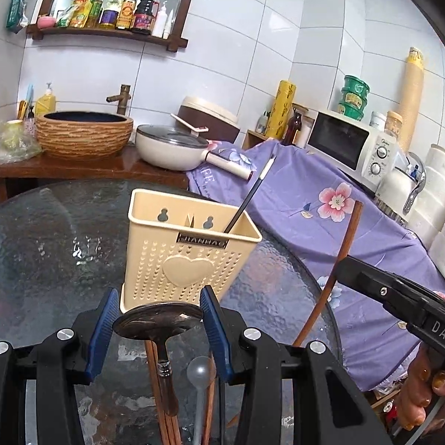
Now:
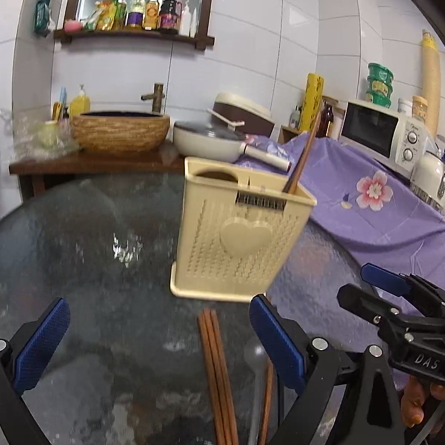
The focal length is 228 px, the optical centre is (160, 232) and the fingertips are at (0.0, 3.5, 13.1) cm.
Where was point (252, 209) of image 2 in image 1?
[194, 246]
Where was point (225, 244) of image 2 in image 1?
[168, 276]
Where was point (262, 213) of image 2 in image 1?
[204, 250]
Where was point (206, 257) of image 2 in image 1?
[151, 286]
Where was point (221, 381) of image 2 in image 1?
[166, 396]
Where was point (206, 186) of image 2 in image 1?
[148, 226]
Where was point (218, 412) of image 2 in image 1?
[164, 422]
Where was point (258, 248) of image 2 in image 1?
[201, 278]
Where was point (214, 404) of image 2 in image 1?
[161, 415]
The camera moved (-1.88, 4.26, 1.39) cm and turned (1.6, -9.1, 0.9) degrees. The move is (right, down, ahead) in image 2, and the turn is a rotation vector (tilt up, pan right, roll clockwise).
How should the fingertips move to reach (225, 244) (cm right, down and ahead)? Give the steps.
In image 1: (168, 276)
Lens distortion: small
With the camera's turn undone = (168, 276) rotated by (-1.6, 9.1, -0.9) degrees = (206, 283)
Shift in y = 283 - 244 = 39 px
Pixels from centre = 283 - 232 = 51 px
Depth = (focal length · move down - pixels from centre · move ahead) / shift = (228 · 4.26 - 51 · 1.39) / 39 = (971.28 - 70.89) / 39 = 900.39 / 39 = 23.1 cm
Right of the camera = (x - centre x) · depth / focal length = (225 - 160) · 23.1 / 228 = 6.6 cm
Down from the camera = (y - centre y) · depth / focal length = (244 - 232) · 23.1 / 228 = 1.2 cm
Offset = (right, down, depth) - fingertips = (6.6, 1.2, 23.1) - (0.0, 3.5, 13.1) = (6.6, -2.3, 10.0) cm
If I closed now, would that point be between the fingertips? no
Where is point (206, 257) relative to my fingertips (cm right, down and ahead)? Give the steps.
In image 1: (151, 286)
Lens distortion: small
With the camera's turn undone = (151, 286) rotated by (-1.6, 9.1, -0.9) degrees = (188, 293)
Shift in y = 293 - 257 = 36 px
Pixels from centre = 293 - 232 = 61 px
Depth = (focal length · move down - pixels from centre · move ahead) / shift = (228 · 4.26 - 61 · 1.39) / 36 = (971.28 - 84.79) / 36 = 886.49 / 36 = 24.6 cm
Right of the camera = (x - centre x) · depth / focal length = (206 - 160) · 24.6 / 228 = 5.0 cm
Down from the camera = (y - centre y) · depth / focal length = (257 - 232) · 24.6 / 228 = 2.7 cm
Offset = (right, down, depth) - fingertips = (5.0, 2.7, 24.6) - (0.0, 3.5, 13.1) = (5.0, -0.8, 11.5) cm
If I closed now, would that point be between the fingertips? no
